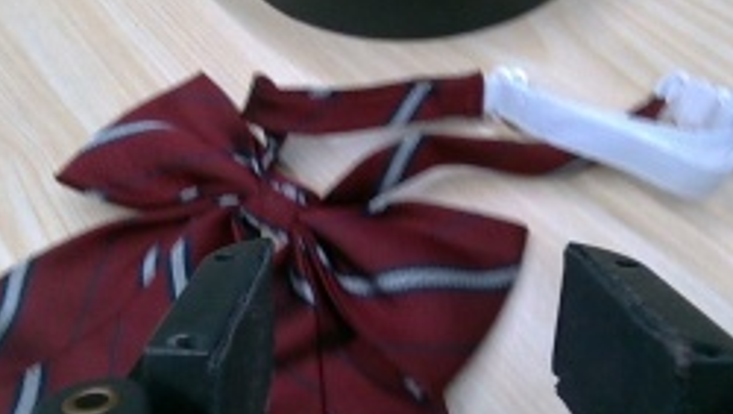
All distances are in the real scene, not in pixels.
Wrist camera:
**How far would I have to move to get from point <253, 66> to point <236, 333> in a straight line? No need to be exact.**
16 cm.

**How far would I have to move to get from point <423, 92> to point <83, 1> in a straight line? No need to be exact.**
14 cm.

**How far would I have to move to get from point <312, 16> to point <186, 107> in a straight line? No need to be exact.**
6 cm.

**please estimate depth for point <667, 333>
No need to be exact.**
7 cm.

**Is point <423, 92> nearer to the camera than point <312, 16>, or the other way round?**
Point <423, 92>.

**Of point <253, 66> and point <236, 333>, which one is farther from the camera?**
Point <253, 66>.

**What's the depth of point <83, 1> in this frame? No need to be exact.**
24 cm.

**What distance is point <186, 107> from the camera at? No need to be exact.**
20 cm.

